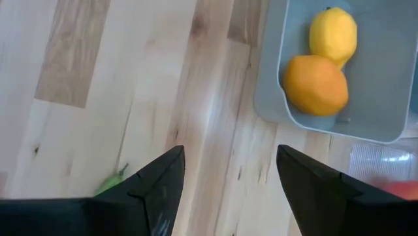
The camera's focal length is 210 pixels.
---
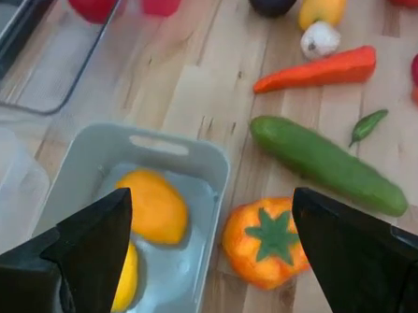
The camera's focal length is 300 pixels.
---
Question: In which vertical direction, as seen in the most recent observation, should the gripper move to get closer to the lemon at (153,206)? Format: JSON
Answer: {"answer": "down"}

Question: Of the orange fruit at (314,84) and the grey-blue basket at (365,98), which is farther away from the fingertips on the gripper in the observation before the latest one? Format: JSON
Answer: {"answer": "grey-blue basket"}

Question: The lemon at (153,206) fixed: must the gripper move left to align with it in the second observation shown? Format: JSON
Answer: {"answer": true}

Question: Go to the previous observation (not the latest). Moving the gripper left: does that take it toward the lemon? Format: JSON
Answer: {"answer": false}

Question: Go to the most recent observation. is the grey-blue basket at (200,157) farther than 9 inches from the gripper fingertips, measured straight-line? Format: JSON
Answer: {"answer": false}

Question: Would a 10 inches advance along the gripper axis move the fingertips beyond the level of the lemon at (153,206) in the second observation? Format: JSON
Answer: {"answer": true}

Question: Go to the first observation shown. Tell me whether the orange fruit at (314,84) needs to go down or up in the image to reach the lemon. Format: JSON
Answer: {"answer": "up"}

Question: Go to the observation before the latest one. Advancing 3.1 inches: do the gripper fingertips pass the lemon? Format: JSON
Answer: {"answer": false}

